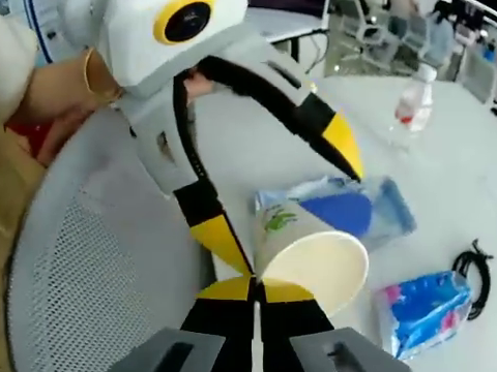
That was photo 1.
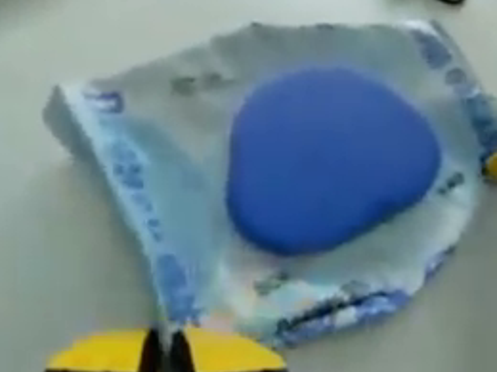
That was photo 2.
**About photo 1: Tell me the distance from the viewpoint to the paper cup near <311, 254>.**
0.114 meters.

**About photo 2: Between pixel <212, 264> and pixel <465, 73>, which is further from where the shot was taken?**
Pixel <465, 73>, it's more distant.

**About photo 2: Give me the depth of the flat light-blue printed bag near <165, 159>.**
About 0.146 meters from the camera.

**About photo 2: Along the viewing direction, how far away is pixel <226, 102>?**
0.160 meters or so.

